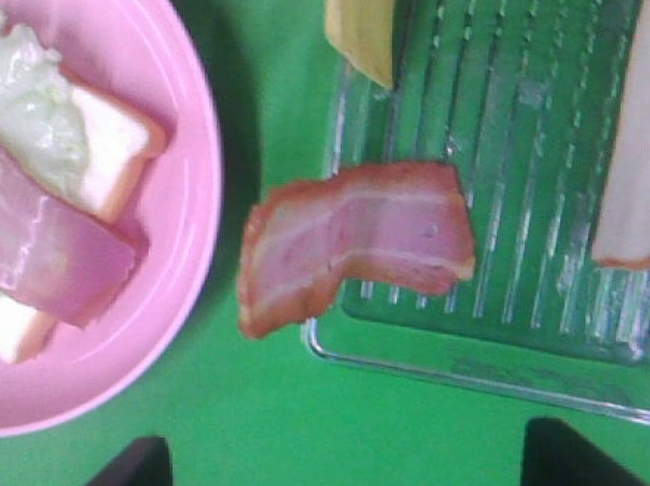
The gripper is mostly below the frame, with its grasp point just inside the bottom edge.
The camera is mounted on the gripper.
Q1. Tell me the sideways distance I'd have to cover to line up with the bacon @ (27, 242). Roughly is fine.
A1. 108 mm to the left.

